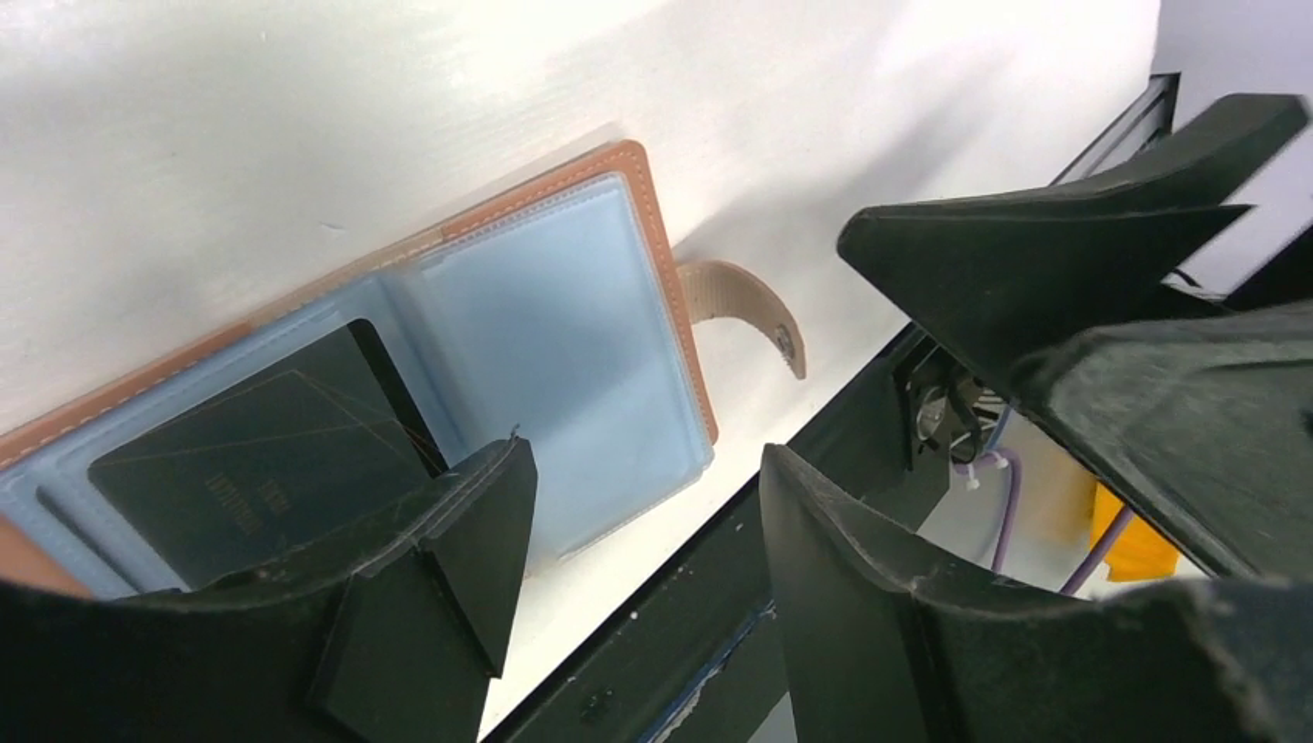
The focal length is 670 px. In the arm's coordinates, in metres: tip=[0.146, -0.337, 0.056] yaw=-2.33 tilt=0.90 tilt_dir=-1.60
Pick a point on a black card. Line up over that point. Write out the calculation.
Black card: pixel (302, 448)
Going straight down, the gripper lands at: (552, 408)
Error right in the image ≈ -0.059 m
Error up in the image ≈ 0.006 m (measured in the arm's xy plane; from this camera angle, the point appears below the landing spot)
Image right, in the arm's axes = (cos(yaw), sin(yaw)) = (cos(-2.33), sin(-2.33)) = (-0.688, -0.725)
Image up, in the arm's axes = (-sin(yaw), cos(yaw)) = (0.725, -0.688)
Move = error right · image right + error up · image up = -0.059 · (-0.688, -0.725) + 0.006 · (0.725, -0.688) = (0.045, 0.039) m
Target = tip + move = (0.146, -0.337) + (0.045, 0.039) = (0.191, -0.298) m
Length of the move = √(0.045² + 0.039²) = 0.060 m
Lined up before the move (within 0.02 m)? 0.060 ≥ 0.02, so no
